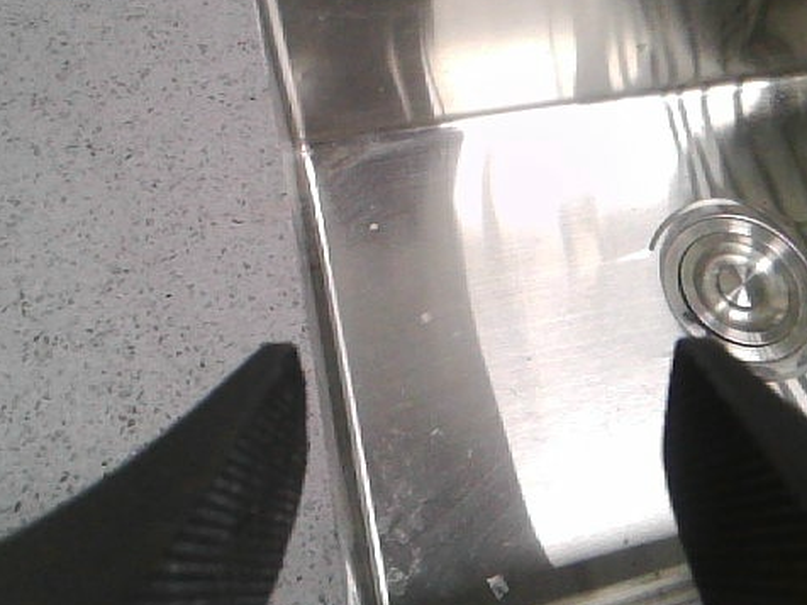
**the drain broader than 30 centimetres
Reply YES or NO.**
NO

